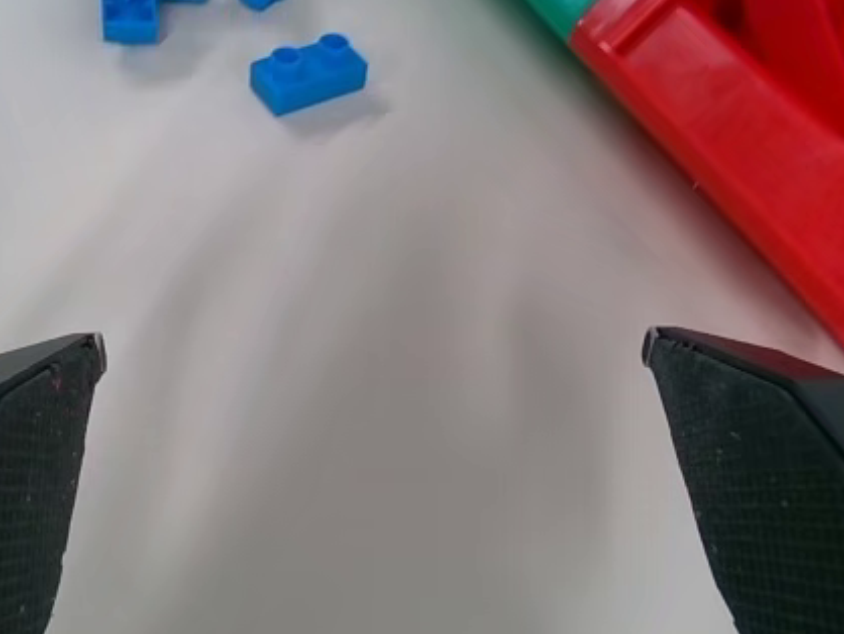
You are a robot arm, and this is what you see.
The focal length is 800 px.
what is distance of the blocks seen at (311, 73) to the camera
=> 22.9 cm.
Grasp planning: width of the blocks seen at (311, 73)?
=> 1.8 cm.
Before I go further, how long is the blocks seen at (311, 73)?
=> 3.3 cm.
